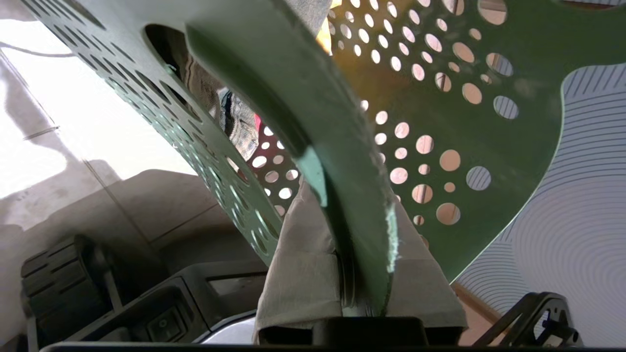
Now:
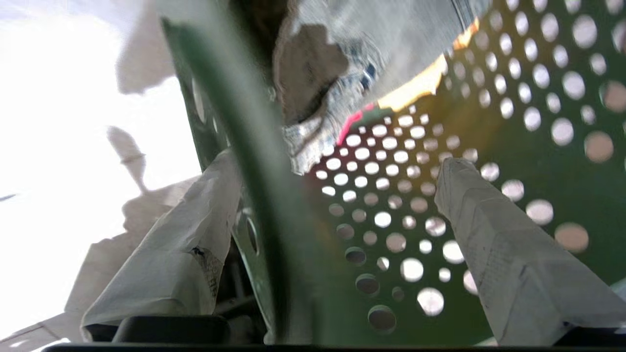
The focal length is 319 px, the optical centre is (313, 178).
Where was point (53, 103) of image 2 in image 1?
out of view
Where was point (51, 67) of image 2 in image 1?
out of view
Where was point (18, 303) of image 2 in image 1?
out of view
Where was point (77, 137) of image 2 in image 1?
out of view
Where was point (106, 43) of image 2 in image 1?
out of view
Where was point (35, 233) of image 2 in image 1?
out of view
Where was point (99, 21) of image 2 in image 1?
out of view
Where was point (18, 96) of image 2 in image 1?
out of view
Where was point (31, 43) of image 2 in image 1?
out of view
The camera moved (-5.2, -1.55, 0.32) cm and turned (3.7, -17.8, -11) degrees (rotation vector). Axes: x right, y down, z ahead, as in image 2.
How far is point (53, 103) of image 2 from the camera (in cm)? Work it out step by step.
Same point in image 1: out of view, so can't triangulate
Depth by eye ≈ 34.6 cm
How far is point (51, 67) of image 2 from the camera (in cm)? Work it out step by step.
Same point in image 1: out of view, so can't triangulate
Depth by eye ≈ 33.2 cm
